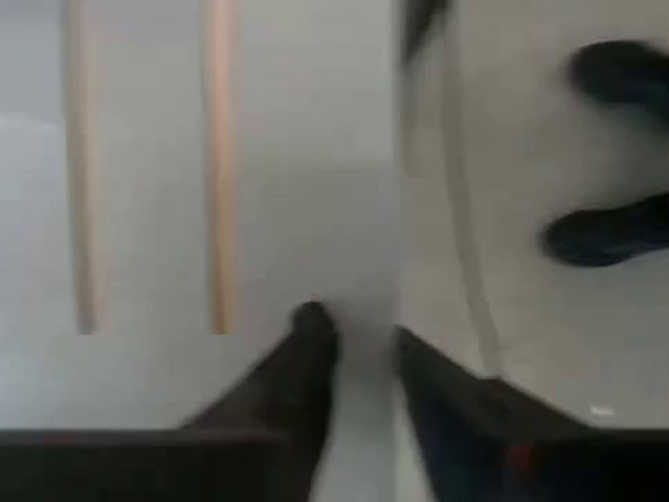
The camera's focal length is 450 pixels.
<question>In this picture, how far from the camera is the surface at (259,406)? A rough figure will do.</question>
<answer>6 cm.</answer>
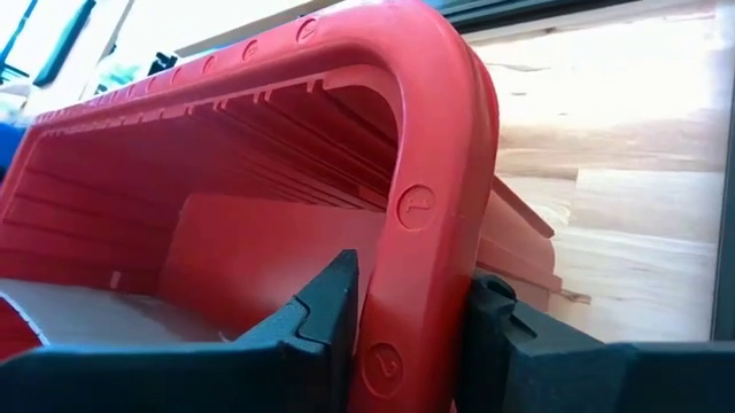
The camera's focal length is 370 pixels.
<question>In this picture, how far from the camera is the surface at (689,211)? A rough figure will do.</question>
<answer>23 cm.</answer>
